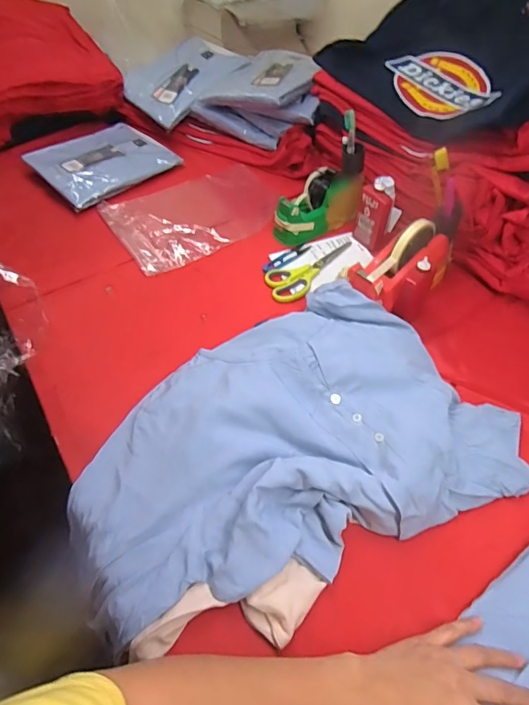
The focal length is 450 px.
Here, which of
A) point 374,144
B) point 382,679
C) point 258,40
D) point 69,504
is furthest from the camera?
point 258,40

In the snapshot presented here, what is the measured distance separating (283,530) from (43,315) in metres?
0.47

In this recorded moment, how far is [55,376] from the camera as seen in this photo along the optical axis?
24.57 inches

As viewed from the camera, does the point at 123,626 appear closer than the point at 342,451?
Yes

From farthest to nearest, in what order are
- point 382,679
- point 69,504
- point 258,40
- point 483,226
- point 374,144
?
point 258,40
point 374,144
point 483,226
point 69,504
point 382,679

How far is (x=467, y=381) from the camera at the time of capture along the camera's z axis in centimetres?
61.9

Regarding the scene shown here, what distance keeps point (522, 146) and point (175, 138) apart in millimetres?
717

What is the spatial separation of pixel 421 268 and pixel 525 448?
0.865ft

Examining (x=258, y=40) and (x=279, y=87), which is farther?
(x=258, y=40)

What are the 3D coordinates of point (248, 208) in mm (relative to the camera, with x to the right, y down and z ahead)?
(-31, -279, 875)

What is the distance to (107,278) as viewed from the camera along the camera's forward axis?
0.76 metres

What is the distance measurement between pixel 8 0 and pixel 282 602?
1.41 metres

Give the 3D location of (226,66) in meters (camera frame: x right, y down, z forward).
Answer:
(-0.087, -0.661, 1.041)

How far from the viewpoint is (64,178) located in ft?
2.96

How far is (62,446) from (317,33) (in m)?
1.38

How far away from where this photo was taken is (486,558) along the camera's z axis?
49.5 centimetres

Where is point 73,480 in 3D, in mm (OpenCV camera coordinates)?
(-226, 151, 539)

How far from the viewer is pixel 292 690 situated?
354 millimetres

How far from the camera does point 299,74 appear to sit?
92.1 cm

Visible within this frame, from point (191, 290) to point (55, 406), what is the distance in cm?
27.4

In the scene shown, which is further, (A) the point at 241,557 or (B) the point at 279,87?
(B) the point at 279,87

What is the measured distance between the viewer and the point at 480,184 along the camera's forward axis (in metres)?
0.65

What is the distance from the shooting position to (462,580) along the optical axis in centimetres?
48.6
